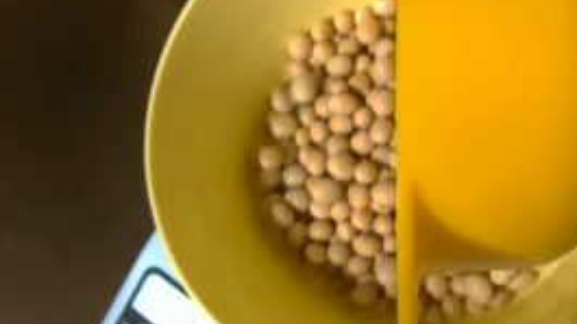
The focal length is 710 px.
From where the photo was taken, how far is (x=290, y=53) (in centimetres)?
20.5

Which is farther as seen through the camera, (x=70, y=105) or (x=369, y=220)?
(x=70, y=105)

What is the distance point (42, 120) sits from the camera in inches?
11.56

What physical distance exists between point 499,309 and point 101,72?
0.18m

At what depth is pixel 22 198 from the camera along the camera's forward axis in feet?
0.96

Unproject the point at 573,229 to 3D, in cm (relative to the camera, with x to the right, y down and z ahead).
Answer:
(4.1, 1.0, 9.7)

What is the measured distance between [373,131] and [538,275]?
5.9 centimetres

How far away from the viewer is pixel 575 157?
0.304ft

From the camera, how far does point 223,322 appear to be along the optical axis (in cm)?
16.6

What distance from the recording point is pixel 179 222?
17.9 cm

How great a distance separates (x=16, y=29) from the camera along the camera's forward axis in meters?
0.30

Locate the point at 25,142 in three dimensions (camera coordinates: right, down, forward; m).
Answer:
(-0.101, -0.007, 0.295)

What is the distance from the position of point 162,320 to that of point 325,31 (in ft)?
0.37

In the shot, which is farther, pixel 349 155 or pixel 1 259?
pixel 1 259

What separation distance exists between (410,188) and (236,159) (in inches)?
4.39

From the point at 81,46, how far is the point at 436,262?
22.6cm

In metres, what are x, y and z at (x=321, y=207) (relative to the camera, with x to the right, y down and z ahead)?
(0.010, 0.013, 0.196)

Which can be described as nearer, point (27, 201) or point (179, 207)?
point (179, 207)

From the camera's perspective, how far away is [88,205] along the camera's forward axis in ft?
0.92

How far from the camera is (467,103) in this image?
0.302ft
